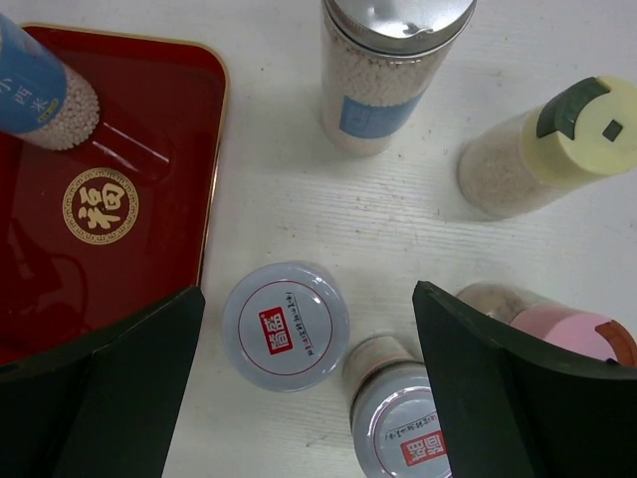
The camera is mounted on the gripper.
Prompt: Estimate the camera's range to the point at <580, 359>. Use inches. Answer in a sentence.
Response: The distance from the camera to the point at <580, 359> is 3 in.

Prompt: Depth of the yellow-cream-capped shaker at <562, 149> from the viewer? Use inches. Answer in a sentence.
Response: Looking through the camera, the yellow-cream-capped shaker at <562, 149> is about 7 in away.

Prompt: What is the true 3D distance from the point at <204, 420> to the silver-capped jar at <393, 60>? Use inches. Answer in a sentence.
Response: Measured point to point, the point at <204, 420> and the silver-capped jar at <393, 60> are 10 in apart.

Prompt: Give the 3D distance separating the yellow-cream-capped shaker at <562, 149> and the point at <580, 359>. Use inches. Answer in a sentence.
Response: In the real scene, the yellow-cream-capped shaker at <562, 149> and the point at <580, 359> are separated by 5 in, point to point.

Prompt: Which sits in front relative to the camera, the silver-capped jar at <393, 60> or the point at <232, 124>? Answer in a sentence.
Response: In the comparison between the silver-capped jar at <393, 60> and the point at <232, 124>, the closer to the camera is the silver-capped jar at <393, 60>.

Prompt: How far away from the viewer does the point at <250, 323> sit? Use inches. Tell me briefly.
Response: The point at <250, 323> sits 7 in from the camera.

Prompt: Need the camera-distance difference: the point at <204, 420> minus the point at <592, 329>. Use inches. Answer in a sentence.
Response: Depth-wise, the point at <204, 420> exceeds the point at <592, 329> by 4 in.

